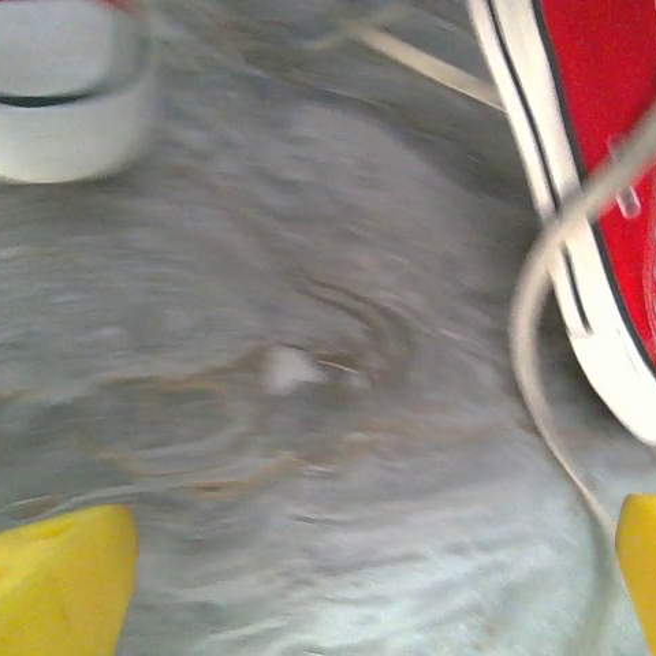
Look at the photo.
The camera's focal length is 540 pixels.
Operator: If the white sole seen at x=636, y=392 and the shoe seen at x=37, y=88 traded places, would the shoe seen at x=37, y=88 end up to the left or right of the white sole seen at x=636, y=392?
Robot: right
Operator: So that the arms' paths don't cross, which object should the right-hand arm in the image handle, the white sole seen at x=636, y=392 or the shoe seen at x=37, y=88?
Robot: the white sole
Operator: Suppose you list the objects from nearest to farthest relative to the camera. Is the white sole seen at x=636, y=392 listed later than the shoe seen at x=37, y=88?
Robot: yes
